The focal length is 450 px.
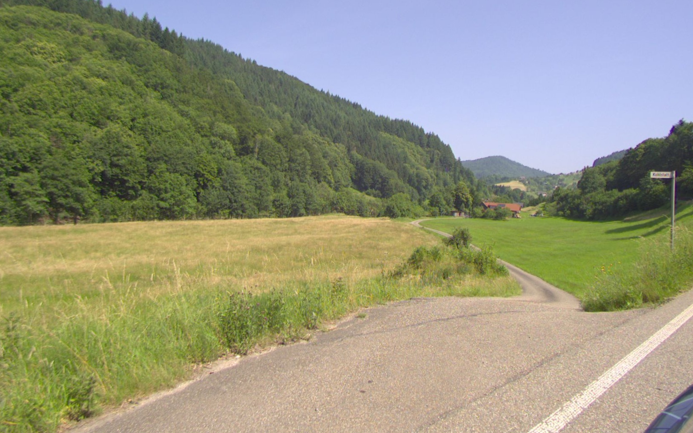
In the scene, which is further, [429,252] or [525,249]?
[525,249]

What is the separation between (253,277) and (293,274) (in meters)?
6.04

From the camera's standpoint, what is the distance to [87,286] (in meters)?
35.5

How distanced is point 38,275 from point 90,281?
5533 millimetres

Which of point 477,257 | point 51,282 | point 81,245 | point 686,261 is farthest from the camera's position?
point 81,245

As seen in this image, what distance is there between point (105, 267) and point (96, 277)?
6982mm

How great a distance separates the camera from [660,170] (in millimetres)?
12073

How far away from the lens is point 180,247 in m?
68.0

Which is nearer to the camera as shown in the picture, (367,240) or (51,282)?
(51,282)

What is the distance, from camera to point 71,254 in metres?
54.6

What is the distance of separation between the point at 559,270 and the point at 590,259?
9893 mm

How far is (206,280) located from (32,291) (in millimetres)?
13385

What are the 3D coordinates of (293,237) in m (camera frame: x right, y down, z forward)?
(-9.38, 3.60, 78.83)

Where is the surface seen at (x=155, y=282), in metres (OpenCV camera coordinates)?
(-17.23, 5.72, 39.59)

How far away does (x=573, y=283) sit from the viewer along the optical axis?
35924 mm

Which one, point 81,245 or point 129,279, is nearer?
point 129,279

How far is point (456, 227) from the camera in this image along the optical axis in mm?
78227

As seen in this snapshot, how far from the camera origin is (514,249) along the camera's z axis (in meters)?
81.9

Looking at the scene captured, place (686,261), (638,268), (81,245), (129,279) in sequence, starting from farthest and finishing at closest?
(81,245) > (129,279) > (686,261) > (638,268)

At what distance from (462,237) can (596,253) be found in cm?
1910

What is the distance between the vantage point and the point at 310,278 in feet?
151

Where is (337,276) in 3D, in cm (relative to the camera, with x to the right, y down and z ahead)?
(-106, 612, 4818)

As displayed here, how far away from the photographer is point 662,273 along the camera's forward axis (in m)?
7.69
